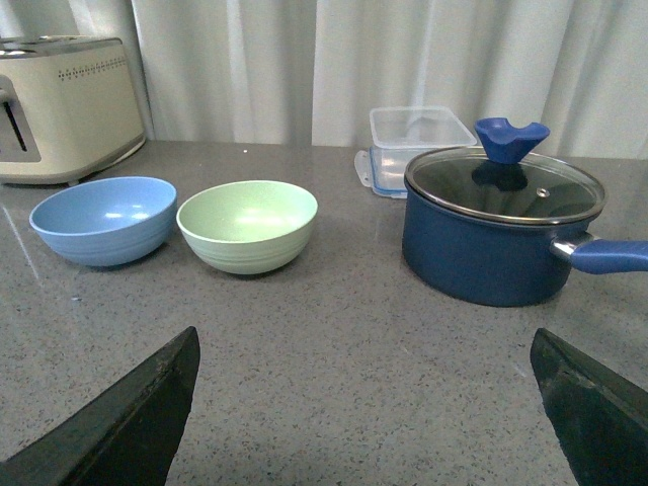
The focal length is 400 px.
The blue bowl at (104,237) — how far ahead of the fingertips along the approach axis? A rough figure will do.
~0.23 metres.
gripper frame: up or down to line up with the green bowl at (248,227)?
Down.
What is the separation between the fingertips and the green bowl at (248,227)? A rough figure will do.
~0.36 metres.
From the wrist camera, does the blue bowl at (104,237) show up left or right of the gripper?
Left.
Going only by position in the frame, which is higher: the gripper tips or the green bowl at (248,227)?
The green bowl at (248,227).
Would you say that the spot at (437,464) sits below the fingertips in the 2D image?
Yes.
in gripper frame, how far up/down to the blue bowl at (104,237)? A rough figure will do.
0.10 metres down.
